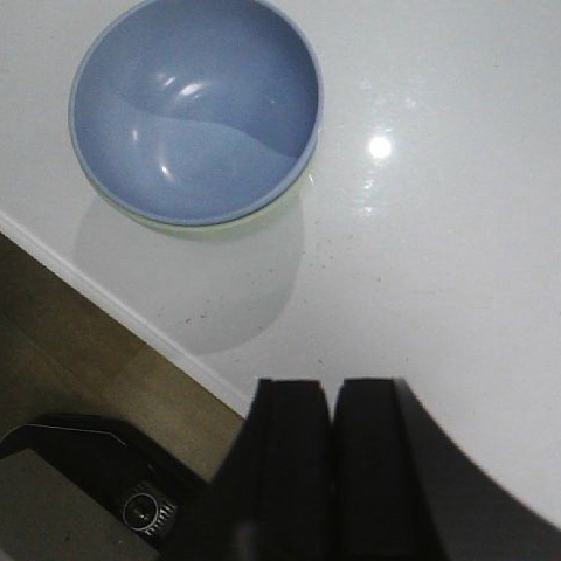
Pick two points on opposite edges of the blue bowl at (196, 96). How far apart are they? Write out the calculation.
Real size: about 13.0 cm
Opposite edges: (69, 112), (319, 112)
Apparent size = 319 - 69 = 250 px
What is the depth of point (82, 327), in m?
1.119
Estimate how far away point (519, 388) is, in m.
0.326
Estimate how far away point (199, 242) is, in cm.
35.0
